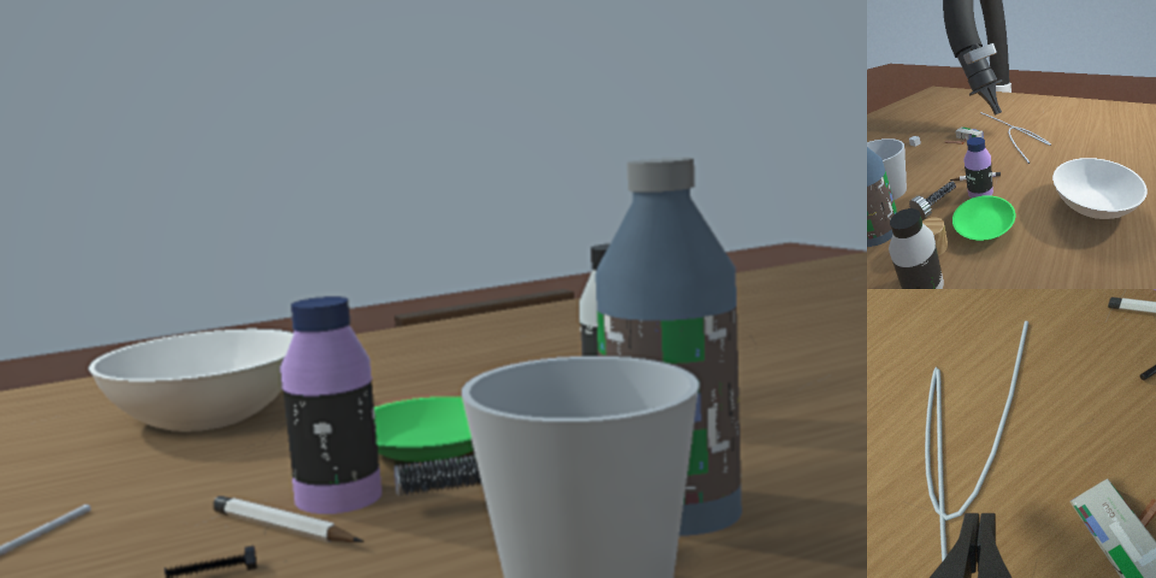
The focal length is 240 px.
camera-to-box at pixel (1122, 534) distance ... 15.4 centimetres
camera-nearest of the point at (950, 320) and the point at (1123, 350) ... the point at (1123, 350)
true distance the box at pixel (1122, 534) to the point at (910, 464) ... 17.6 centimetres
d(the point at (989, 367), the pencil at pixel (1148, 307)) ... 14.6 centimetres
the point at (1106, 409)-to-point at (1047, 304) depth gap ... 3.9 centimetres
closer one (the point at (1078, 454), the point at (989, 367)) ... the point at (1078, 454)
the pencil at pixel (1148, 307) distance to camera ... 21.3 centimetres
